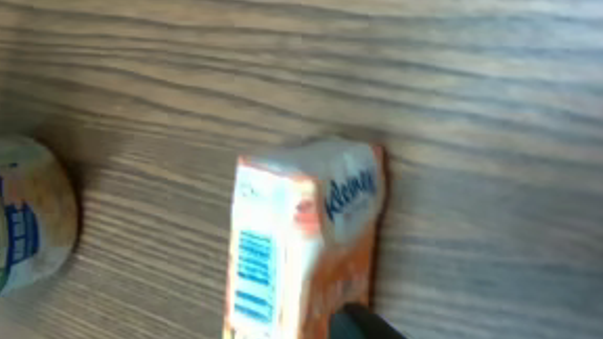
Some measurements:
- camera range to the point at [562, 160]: 8 in
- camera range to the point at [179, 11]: 10 in
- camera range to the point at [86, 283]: 12 in
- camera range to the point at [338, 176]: 8 in
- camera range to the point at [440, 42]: 8 in
